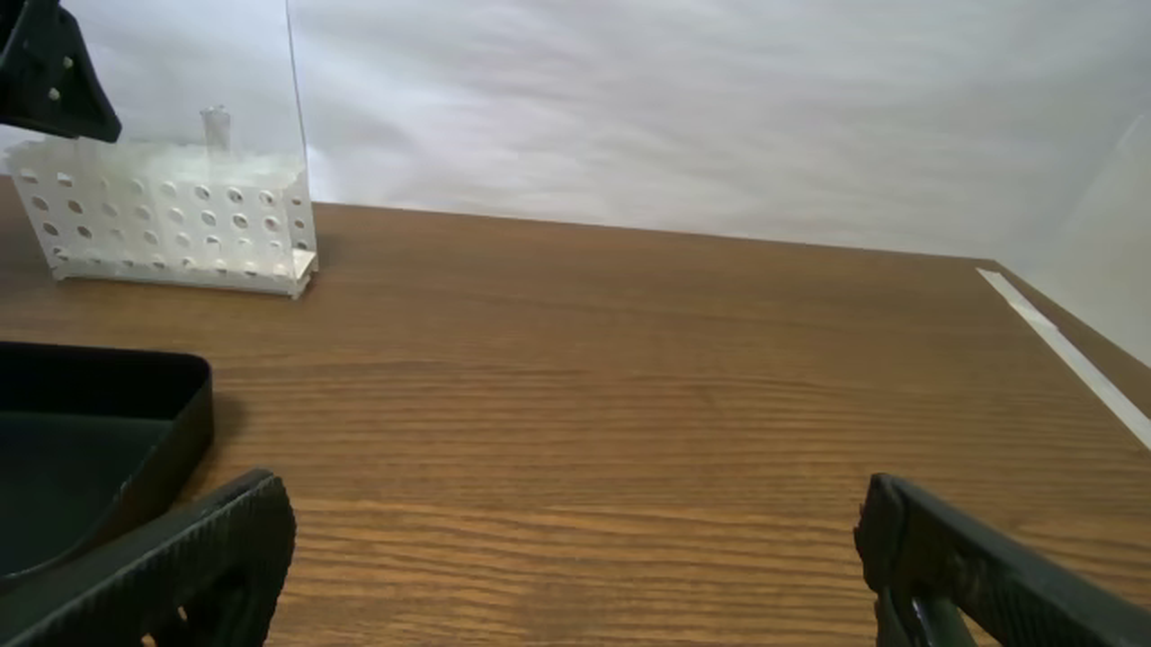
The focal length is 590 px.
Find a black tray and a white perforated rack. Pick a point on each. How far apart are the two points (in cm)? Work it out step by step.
Black tray: at (105, 410), depth ≈ 32.1 cm
White perforated rack: at (150, 212), depth ≈ 41.0 cm
Difference across the image ≈ 13.3 cm
Depth difference = 41.0 − 32.1 = 8.9 cm
Straight-line distance = √(difference across the image² + depth difference²) = √(13.3² + 8.9²) = 16.0 cm
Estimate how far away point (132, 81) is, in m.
0.533
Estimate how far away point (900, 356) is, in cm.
48.1
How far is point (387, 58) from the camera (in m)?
0.536
